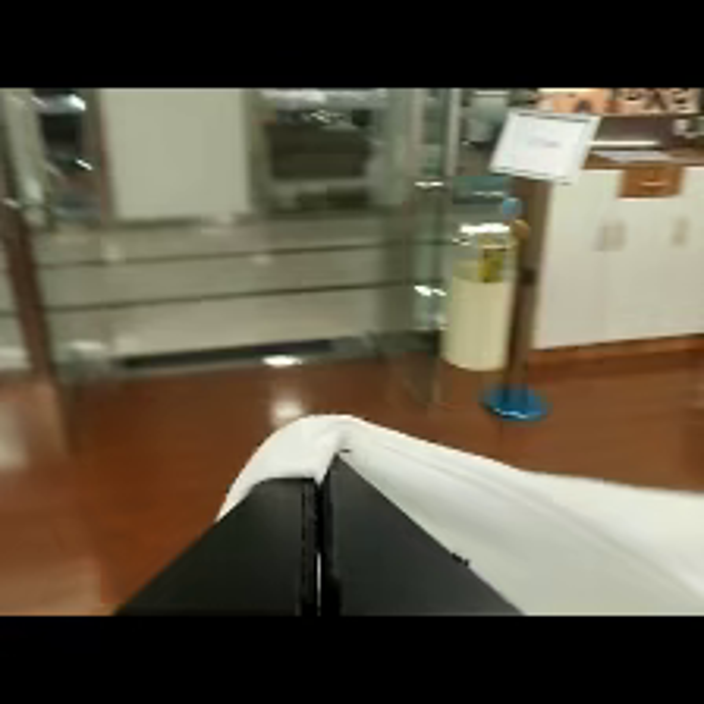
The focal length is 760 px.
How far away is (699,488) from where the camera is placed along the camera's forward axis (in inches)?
49.67
